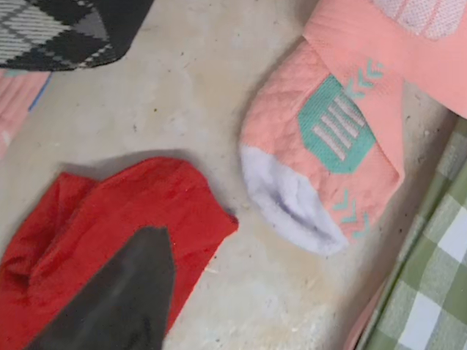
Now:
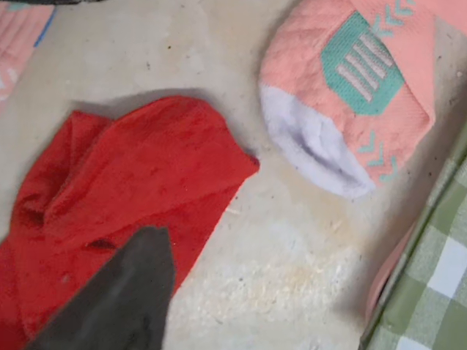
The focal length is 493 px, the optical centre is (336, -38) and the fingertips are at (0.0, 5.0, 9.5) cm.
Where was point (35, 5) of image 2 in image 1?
[33, 72]
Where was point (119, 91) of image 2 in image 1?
[106, 153]
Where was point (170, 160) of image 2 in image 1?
[153, 219]
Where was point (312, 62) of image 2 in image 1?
[290, 123]
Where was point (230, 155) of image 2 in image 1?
[211, 214]
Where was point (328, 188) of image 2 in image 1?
[303, 246]
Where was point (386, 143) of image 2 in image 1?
[359, 200]
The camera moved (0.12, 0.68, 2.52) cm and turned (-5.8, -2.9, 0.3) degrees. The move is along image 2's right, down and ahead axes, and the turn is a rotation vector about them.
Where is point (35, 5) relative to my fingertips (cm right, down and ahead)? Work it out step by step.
Same point in image 1: (33, 72)
Lens distortion: small
Without the rotation = (33, 72) rotated by (5.8, 2.9, -0.3) degrees = (72, 20)
Disparity in x = 72 - 35 = 37 px
Pixels from centre = 72 - 336 = -264 px
Depth = (focal length * move right - pixels from centre * move ahead) / disparity = (493 * 0.12 - (-264) * 2.52) / 37 = (59.16 - (-665.28)) / 37 = 724.44 / 37 = 19.6 cm
Right of the camera = (x - centre x) * depth / focal length = (35 - 336) * 19.6 / 493 = -12.0 cm
Down from the camera = (y - centre y) * depth / focal length = (5 - (-38)) * 19.6 / 493 = 1.7 cm
From the fingertips = (right, down, depth) - fingertips = (-12.0, 1.7, 19.6) - (0.0, 5.0, 9.5) = (-12.0, -3.3, 10.1) cm
Between the fingers? no
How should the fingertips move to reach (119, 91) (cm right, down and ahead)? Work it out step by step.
Same point in image 1: (106, 153)
Lens distortion: small
Without the rotation = (106, 153) rotated by (5.8, 2.9, -0.3) degrees = (143, 95)
Disparity in x = 143 - 119 = 24 px
Pixels from centre = 143 - 336 = -193 px
Depth = (focal length * move right - pixels from centre * move ahead) / disparity = (493 * 0.12 - (-193) * 2.52) / 24 = (59.16 - (-486.36)) / 24 = 545.52 / 24 = 22.7 cm
Right of the camera ≈ -10.1 cm
Down from the camera ≈ 5.6 cm
From the fingertips = (right, down, depth) - fingertips = (-10.1, 5.6, 22.7) - (0.0, 5.0, 9.5) = (-10.1, 0.6, 13.2) cm
Between the fingers? no
